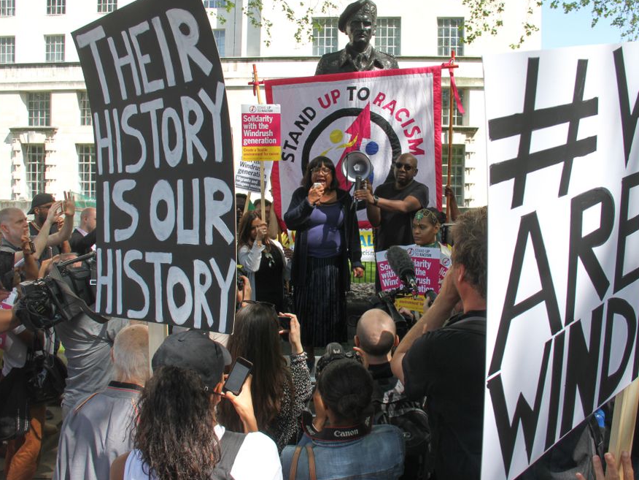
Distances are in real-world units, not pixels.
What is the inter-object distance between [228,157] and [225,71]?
2385cm

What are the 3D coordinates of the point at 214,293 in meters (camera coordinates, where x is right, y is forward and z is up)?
(-0.37, 2.10, -0.19)

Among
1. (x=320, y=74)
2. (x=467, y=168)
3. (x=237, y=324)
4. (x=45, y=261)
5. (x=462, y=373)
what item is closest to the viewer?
(x=462, y=373)

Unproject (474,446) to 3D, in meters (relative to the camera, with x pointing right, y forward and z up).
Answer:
(0.49, 1.83, -0.65)

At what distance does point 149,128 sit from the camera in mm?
2296

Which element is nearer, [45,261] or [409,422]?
[409,422]

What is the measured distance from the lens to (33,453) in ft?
11.2

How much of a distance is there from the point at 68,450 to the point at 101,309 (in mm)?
589

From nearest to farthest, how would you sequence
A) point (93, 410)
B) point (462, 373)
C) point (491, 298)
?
point (491, 298), point (462, 373), point (93, 410)

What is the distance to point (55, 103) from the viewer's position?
1118 inches

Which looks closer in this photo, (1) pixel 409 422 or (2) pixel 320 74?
(1) pixel 409 422

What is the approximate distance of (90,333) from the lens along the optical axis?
130 inches

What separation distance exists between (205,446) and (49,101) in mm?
31182

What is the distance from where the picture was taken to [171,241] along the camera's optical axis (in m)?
2.24

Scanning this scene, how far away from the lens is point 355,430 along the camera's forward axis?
2.23 m

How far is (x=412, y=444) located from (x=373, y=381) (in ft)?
1.04

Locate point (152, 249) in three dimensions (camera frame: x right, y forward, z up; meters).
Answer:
(-0.65, 2.31, -0.04)

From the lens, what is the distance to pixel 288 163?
6391 millimetres

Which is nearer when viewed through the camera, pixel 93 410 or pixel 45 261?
pixel 93 410

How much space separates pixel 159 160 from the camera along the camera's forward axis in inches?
89.7

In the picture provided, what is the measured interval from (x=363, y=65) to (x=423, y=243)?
115 inches

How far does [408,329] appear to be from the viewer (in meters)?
3.92

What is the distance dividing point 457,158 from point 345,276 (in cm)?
2146
